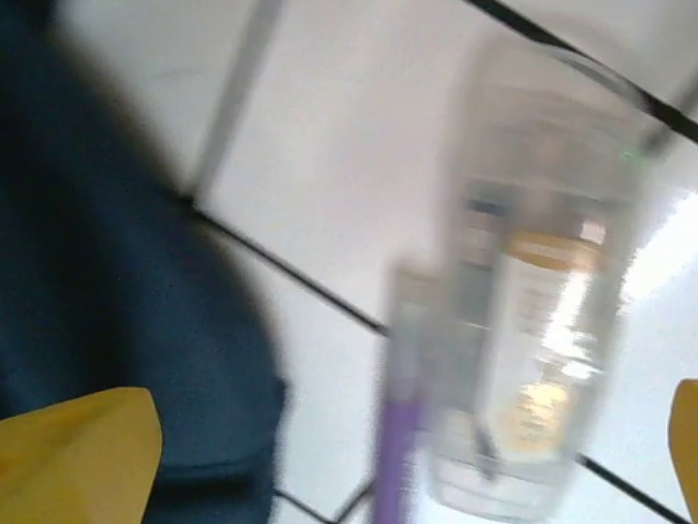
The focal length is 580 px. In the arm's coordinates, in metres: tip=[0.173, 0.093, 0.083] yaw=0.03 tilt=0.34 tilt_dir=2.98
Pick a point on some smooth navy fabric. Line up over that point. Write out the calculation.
Smooth navy fabric: pixel (78, 282)
Going straight down, the gripper lands at: (495, 235)
Offset right in the image: about -0.121 m
Offset up in the image: about -0.018 m
Image right, in the arm's axes = (cos(yaw), sin(yaw)) = (cos(0.03), sin(0.03)) = (1.000, 0.030)
Image up, in the arm's axes = (-sin(yaw), cos(yaw)) = (-0.030, 1.000)
Move = offset right * image right + offset up * image up = -0.121 * (1.000, 0.030) + (-0.018) * (-0.030, 1.000) = (-0.120, -0.022) m
Goal = tip + move = (0.173, 0.093) + (-0.120, -0.022) = (0.053, 0.071) m
Length of the move = sqrt((-0.120)^2 + (-0.022)^2) = 0.122 m
Lined up before moving (within 0.02 m)? 0.122 >= 0.02, so no
